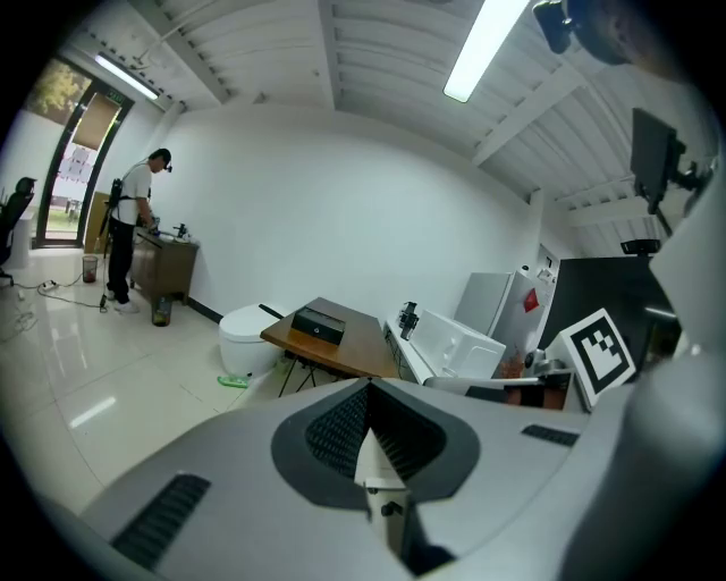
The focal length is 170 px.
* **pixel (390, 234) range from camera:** 1.50 m
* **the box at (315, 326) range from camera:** 0.73 m
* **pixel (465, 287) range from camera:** 1.57 m
